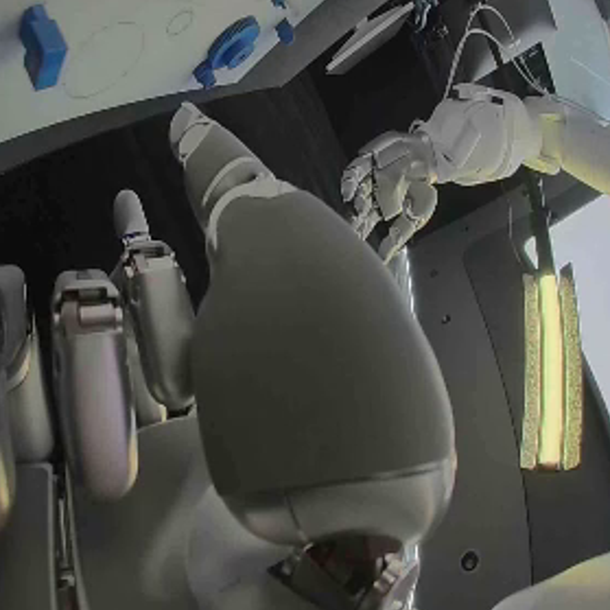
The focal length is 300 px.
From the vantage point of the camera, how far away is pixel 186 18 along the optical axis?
154 millimetres

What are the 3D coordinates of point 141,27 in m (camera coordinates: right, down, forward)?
(-0.093, -0.137, 0.126)

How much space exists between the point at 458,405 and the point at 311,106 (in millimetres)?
1866

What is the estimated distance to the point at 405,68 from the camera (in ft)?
7.050

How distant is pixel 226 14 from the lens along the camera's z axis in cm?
18.9

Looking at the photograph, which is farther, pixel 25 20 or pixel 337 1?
pixel 337 1

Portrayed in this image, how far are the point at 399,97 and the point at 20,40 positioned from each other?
2.775 m

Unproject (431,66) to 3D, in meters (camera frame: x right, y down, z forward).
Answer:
(1.098, -1.403, 1.969)

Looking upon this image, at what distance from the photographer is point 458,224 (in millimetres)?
2871

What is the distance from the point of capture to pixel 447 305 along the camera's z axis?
7.664 feet

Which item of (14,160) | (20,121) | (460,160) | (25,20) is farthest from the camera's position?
(460,160)

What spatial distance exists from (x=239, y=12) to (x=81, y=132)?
0.604 ft

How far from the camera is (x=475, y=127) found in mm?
300

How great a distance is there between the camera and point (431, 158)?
35.4 centimetres

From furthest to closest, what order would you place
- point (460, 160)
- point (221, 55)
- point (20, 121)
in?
point (460, 160), point (221, 55), point (20, 121)

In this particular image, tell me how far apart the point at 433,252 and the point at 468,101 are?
2759 mm

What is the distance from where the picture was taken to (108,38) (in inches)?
4.37

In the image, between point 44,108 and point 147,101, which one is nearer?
point 44,108

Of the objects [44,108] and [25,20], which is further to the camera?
[44,108]

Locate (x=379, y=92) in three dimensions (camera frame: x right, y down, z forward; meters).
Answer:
(0.734, -1.431, 2.334)

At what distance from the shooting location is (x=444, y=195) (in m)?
2.819

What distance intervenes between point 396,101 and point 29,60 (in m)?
2.782

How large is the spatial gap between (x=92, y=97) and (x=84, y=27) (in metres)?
0.076
